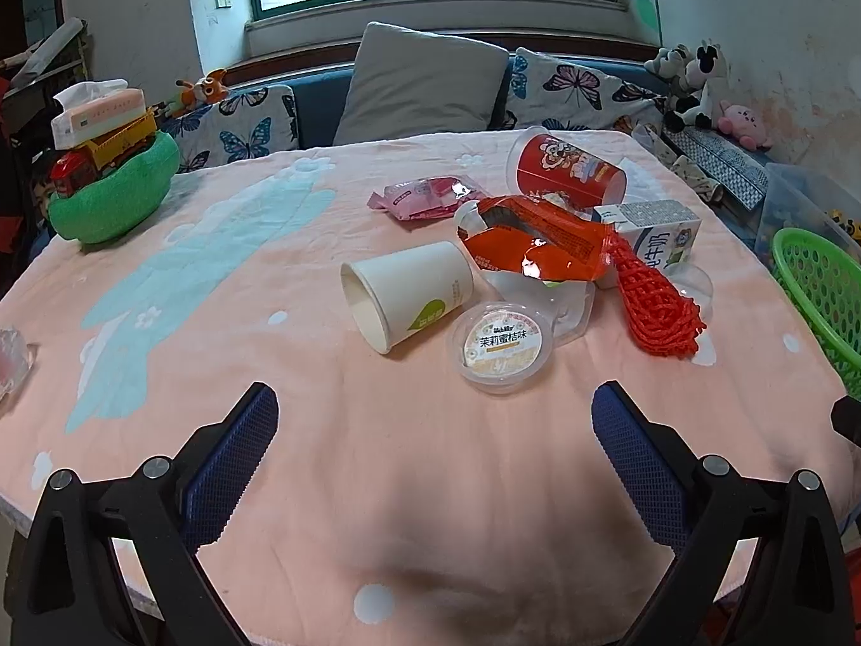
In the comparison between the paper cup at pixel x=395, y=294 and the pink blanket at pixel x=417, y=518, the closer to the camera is the pink blanket.
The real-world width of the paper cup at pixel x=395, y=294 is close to 59mm.
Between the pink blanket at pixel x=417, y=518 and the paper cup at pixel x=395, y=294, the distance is 144mm.
